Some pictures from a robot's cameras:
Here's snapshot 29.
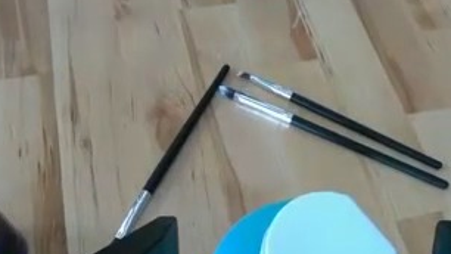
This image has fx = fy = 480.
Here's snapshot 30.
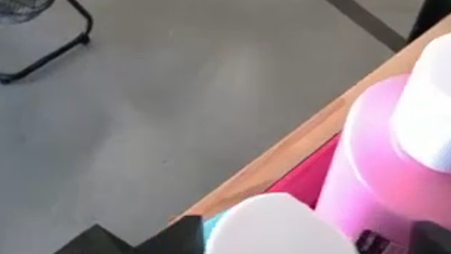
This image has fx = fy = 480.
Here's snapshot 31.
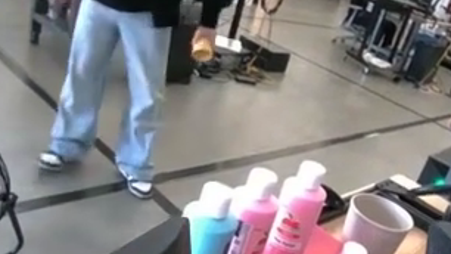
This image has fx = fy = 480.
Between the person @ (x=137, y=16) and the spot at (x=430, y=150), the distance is 3.008 metres.
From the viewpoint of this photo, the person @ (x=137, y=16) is 1.910 metres away.
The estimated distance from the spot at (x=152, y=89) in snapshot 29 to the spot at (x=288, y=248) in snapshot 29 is 0.239 metres.
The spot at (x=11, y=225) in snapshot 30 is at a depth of 1.181 metres.
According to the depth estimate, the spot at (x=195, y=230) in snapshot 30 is 0.099 metres from the camera.
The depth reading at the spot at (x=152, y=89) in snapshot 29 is 0.319 metres.
